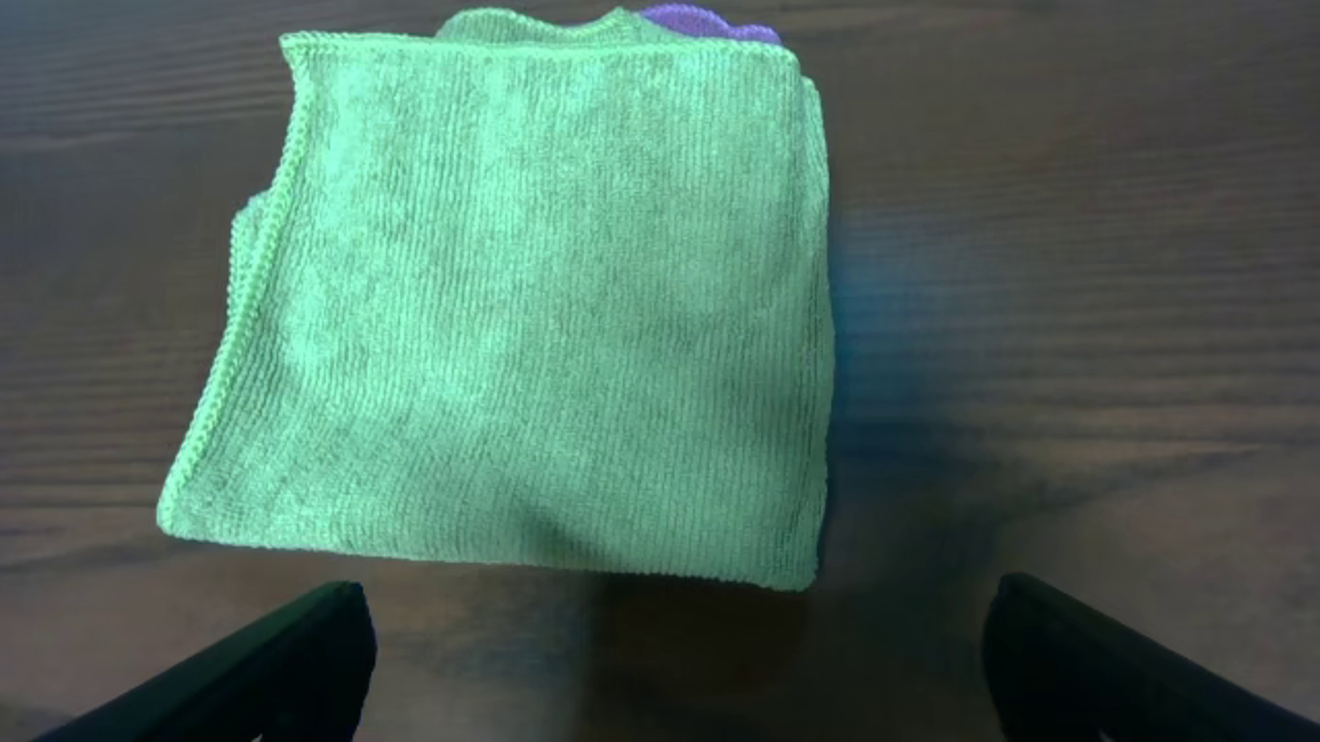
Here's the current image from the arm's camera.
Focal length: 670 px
To fit around the cloth @ 524,367, the fingers should spread sixteen centimetres.
The cloth @ 524,367 has a depth from the camera of sixteen centimetres.
